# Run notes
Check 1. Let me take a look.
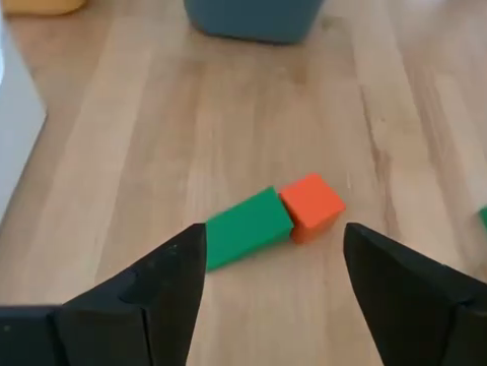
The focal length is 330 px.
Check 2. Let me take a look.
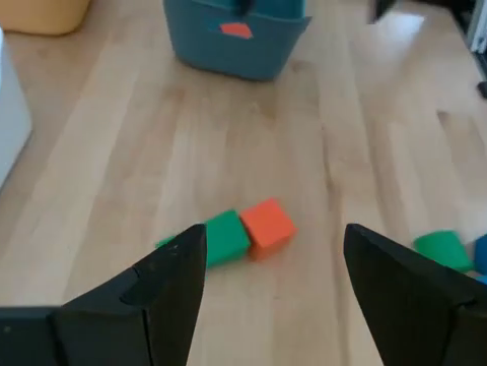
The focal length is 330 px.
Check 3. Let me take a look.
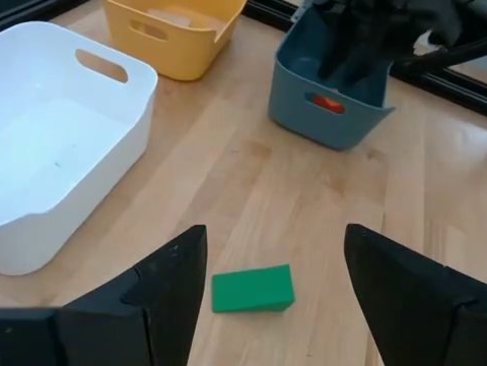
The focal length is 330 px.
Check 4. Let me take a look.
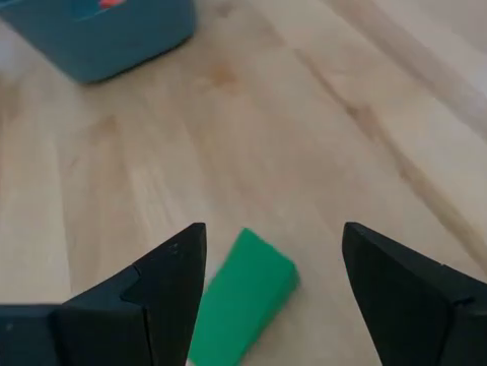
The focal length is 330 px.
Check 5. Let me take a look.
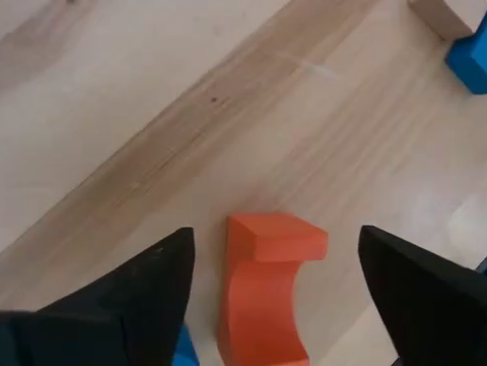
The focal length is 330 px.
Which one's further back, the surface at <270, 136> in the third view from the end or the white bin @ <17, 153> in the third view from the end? The surface at <270, 136> in the third view from the end lies farther out.
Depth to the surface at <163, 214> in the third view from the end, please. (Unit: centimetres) I'd say 29.7 centimeters.
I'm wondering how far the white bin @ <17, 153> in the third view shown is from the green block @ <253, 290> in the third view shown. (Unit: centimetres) approx 24.4 centimeters
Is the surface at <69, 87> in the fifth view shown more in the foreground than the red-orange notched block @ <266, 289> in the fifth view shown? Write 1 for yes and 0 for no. 1
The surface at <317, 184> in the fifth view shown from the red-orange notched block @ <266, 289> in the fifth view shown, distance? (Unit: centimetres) They're about 5.3 centimeters apart.
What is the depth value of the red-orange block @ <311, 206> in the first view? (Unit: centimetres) Approximately 19.8 centimeters.
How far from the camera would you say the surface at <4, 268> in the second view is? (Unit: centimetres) 21.2 centimeters from the camera.
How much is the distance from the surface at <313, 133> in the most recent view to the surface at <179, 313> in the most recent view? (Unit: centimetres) Around 9.4 centimeters.
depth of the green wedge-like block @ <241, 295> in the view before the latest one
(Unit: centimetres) About 14.0 centimeters.
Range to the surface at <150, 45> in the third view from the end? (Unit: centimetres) The depth is 38.3 centimeters.
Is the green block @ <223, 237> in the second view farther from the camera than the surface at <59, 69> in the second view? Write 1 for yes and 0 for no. 0
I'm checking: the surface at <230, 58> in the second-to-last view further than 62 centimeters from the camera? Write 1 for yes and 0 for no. 0
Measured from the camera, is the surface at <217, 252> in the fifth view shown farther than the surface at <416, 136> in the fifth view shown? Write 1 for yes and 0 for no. 0
